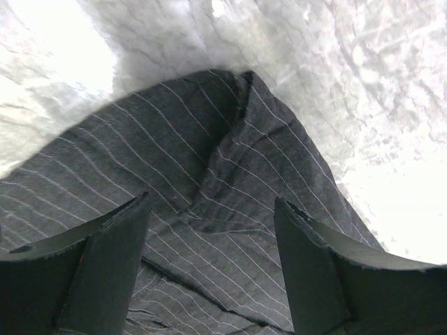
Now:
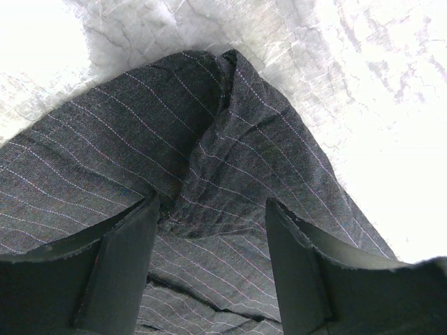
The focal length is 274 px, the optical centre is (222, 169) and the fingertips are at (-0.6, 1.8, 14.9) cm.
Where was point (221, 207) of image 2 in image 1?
[233, 206]
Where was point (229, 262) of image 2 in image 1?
[237, 262]
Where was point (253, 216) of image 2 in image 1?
[261, 217]
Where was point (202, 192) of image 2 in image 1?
[218, 191]
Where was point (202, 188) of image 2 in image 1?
[218, 187]
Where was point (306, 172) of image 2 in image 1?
[309, 177]
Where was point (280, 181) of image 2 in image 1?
[286, 185]
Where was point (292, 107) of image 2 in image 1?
[298, 119]
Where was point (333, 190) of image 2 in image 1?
[333, 195]
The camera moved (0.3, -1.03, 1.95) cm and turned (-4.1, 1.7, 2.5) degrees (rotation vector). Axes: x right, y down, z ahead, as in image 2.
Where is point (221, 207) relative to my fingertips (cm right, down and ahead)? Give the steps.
Match in image 1: (233, 206)
Lens distortion: small
With the camera's turn undone = (233, 206) rotated by (4.1, -1.7, -2.5) degrees = (226, 186)
Parallax in y = 186 - 207 = -21 px
Pixels from centre = 186 - 169 = 17 px
Depth = (focal length * move down - pixels from centre * move ahead) / parallax = (274 * (-1.03) - 17 * 1.95) / (-21) = (-282.22 - 33.15) / (-21) = -315.37 / (-21) = 15.0 cm
Right of the camera = (x - centre x) * depth / focal length = (221 - 222) * 15.0 / 274 = -0.1 cm
Down from the camera = (y - centre y) * depth / focal length = (207 - 169) * 15.0 / 274 = 2.1 cm
From the fingertips = (right, down, depth) - fingertips = (-0.1, 2.1, 15.0) - (-0.6, 1.8, 14.9) = (0.5, 0.3, 0.1) cm
Between the fingers? yes
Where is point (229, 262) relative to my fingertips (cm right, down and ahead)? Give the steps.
Match in image 1: (237, 262)
Lens distortion: small
With the camera's turn undone = (237, 262) rotated by (4.1, -1.7, -2.5) degrees = (232, 240)
Parallax in y = 240 - 262 = -22 px
Pixels from centre = 240 - 169 = 71 px
Depth = (focal length * move down - pixels from centre * move ahead) / parallax = (274 * (-1.03) - 71 * 1.95) / (-22) = (-282.22 - 138.45) / (-22) = -420.67 / (-22) = 19.1 cm
Right of the camera = (x - centre x) * depth / focal length = (229 - 222) * 19.1 / 274 = 0.5 cm
Down from the camera = (y - centre y) * depth / focal length = (262 - 169) * 19.1 / 274 = 6.5 cm
From the fingertips = (right, down, depth) - fingertips = (0.5, 6.5, 19.1) - (-0.6, 1.8, 14.9) = (1.1, 4.7, 4.2) cm
Between the fingers? no
